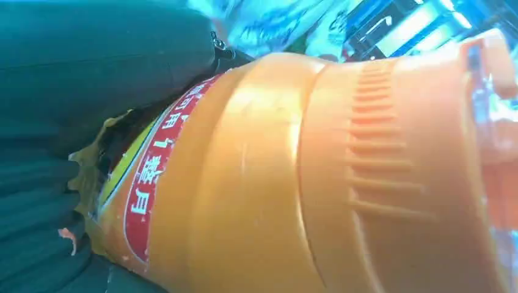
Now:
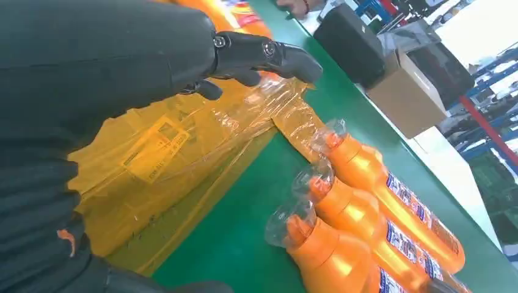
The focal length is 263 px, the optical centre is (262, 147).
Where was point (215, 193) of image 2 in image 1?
out of view
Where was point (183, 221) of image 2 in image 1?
out of view
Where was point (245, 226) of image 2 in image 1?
out of view
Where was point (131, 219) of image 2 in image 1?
out of view
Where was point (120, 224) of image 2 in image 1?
out of view
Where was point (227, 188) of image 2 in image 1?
out of view
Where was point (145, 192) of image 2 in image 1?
out of view
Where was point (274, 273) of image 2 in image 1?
out of view
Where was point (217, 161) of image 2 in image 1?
out of view
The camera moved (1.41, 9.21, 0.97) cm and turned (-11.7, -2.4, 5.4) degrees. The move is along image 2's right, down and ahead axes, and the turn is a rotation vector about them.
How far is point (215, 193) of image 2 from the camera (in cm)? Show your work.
In image 1: out of view, so can't triangulate
Depth: about 27.1 cm
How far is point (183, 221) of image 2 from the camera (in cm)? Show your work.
In image 1: out of view, so can't triangulate
Depth: about 23.4 cm
